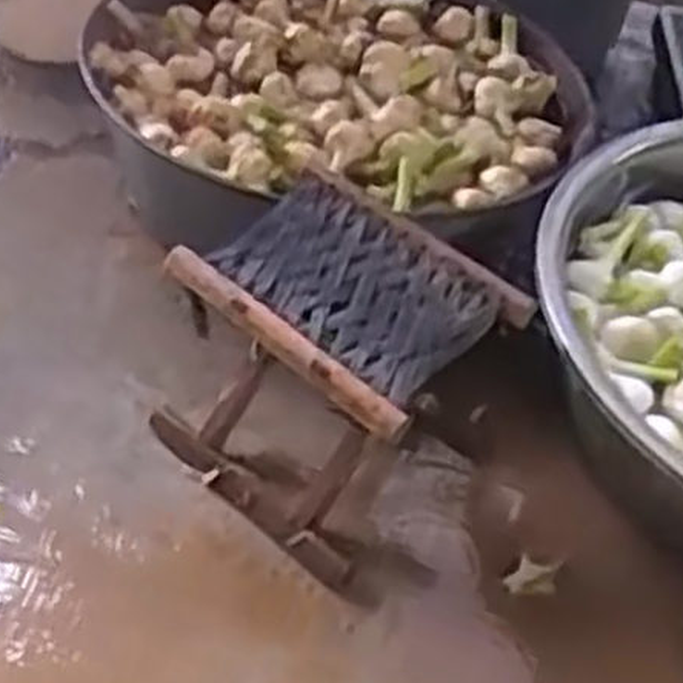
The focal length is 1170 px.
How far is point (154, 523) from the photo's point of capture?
1184 millimetres

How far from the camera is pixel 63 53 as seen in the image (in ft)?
5.178

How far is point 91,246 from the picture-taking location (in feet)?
4.702

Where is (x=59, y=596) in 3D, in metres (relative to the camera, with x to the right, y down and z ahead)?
(-0.274, 0.248, 1.129)

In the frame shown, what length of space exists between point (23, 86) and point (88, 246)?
1.090ft

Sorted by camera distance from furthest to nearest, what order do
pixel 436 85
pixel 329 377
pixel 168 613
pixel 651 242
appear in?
pixel 436 85
pixel 651 242
pixel 168 613
pixel 329 377

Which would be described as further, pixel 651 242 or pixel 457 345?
pixel 651 242

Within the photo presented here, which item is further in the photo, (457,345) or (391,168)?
(391,168)

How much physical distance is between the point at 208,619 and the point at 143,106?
0.604 metres

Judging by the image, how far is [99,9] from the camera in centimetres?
148.2

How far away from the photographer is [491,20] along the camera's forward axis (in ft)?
4.777

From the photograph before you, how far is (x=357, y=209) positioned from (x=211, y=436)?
285 millimetres

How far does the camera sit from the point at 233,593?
3.796ft

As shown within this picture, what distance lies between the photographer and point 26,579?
1.136 metres

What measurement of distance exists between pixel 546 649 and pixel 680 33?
85.5 centimetres

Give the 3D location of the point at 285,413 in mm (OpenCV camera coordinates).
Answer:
(-59, 74, 1223)

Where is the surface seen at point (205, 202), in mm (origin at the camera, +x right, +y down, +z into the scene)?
(-165, -168, 1401)

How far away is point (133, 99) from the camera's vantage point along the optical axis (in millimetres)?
1367

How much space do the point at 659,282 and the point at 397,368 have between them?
33.9cm

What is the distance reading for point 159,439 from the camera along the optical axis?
1.245 meters

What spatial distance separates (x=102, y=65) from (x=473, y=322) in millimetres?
601

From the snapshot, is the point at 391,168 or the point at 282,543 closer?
the point at 282,543

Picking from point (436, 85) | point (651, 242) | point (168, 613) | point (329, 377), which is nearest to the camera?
point (329, 377)
